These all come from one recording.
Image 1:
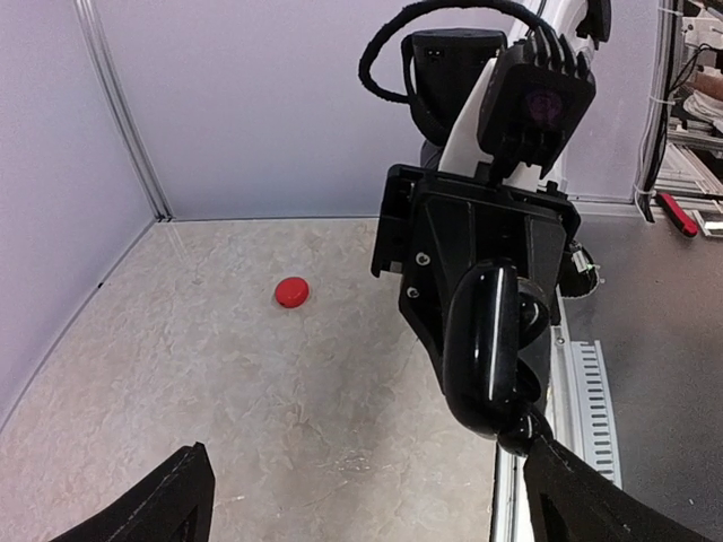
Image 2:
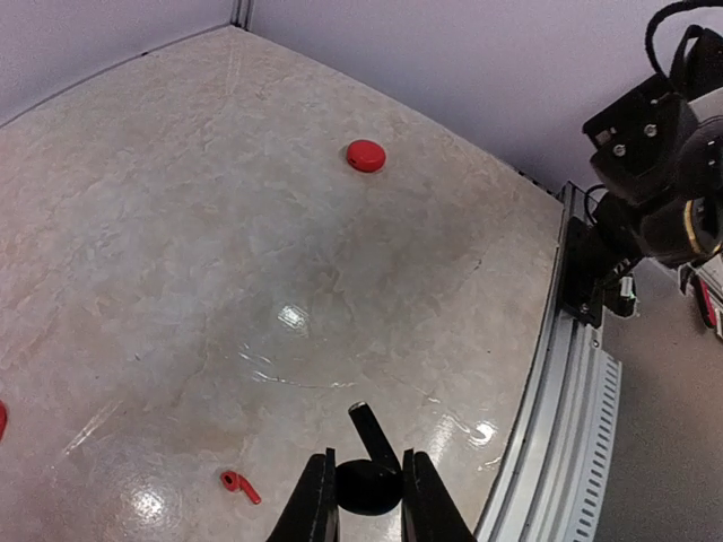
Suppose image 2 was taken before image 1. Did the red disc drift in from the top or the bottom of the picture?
the top
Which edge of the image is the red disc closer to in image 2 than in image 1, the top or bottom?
top
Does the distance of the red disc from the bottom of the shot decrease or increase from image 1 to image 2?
increase
